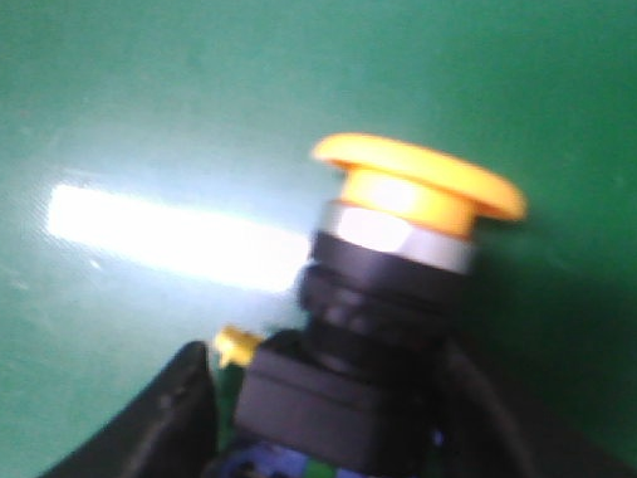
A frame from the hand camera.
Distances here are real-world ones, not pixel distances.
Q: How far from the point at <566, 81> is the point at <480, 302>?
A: 5.1 cm.
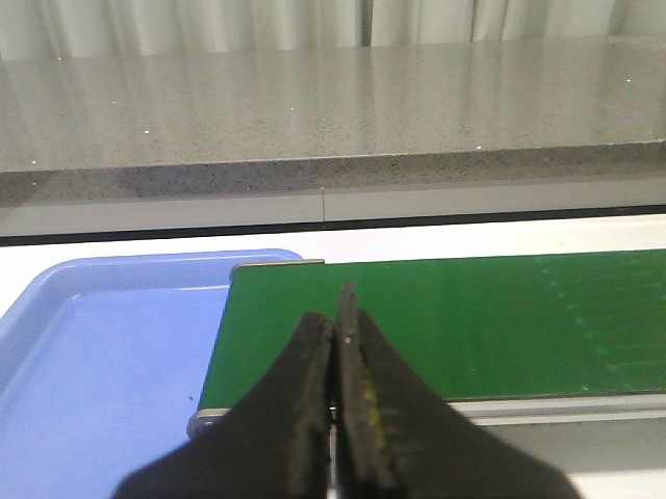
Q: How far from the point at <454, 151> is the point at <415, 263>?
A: 19.0 cm.
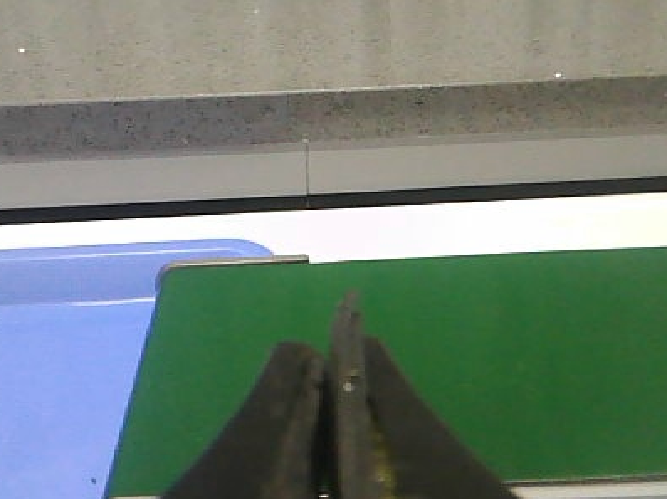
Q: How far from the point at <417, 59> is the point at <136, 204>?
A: 23.3 cm.
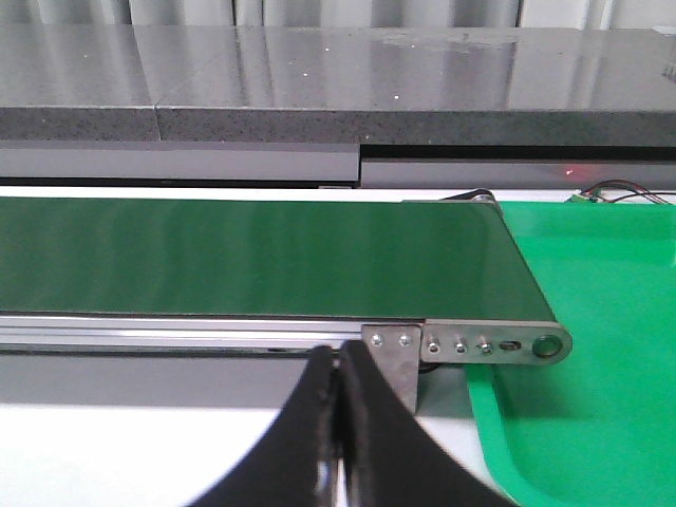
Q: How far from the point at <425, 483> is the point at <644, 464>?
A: 28.6 cm.
